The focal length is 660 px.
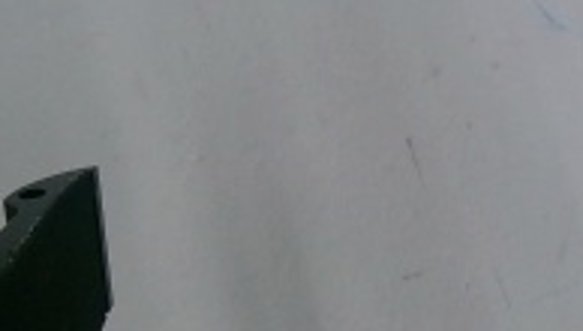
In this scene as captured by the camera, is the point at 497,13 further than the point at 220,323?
Yes

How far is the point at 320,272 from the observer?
0.699 feet

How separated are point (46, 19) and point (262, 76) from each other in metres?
0.08

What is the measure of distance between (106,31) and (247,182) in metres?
0.07

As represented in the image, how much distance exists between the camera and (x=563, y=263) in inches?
8.67

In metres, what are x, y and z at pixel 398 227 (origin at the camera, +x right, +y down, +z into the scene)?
(0.036, 0.020, 0.218)

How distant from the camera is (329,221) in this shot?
0.711 ft

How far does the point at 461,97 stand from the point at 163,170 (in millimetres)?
105

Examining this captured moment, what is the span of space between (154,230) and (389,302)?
0.261 ft

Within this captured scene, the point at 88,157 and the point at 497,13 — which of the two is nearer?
the point at 88,157

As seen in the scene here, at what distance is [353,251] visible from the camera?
0.21 m

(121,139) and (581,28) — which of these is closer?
(121,139)

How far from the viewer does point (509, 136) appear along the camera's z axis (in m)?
0.23

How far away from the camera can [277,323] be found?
0.21 meters

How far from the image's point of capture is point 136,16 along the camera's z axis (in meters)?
0.22

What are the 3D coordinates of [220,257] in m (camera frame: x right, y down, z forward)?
(-0.023, 0.030, 0.212)

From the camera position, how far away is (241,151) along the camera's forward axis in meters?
0.22

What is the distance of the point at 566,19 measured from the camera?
237mm

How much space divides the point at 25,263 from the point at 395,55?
0.17 meters

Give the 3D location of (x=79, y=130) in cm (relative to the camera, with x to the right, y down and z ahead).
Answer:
(-7.0, -1.1, 21.5)
